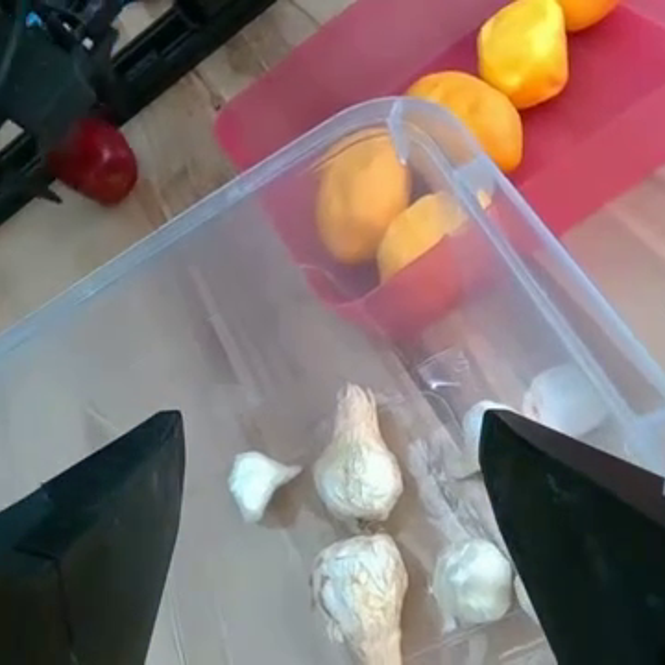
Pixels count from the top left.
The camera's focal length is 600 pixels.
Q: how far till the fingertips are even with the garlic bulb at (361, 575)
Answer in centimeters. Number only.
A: 10.6
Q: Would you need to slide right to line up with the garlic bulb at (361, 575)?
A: Yes
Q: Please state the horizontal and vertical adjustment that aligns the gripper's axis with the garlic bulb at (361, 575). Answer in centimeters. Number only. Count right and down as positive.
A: 2.0, 12.9
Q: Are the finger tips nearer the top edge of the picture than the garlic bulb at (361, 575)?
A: Yes
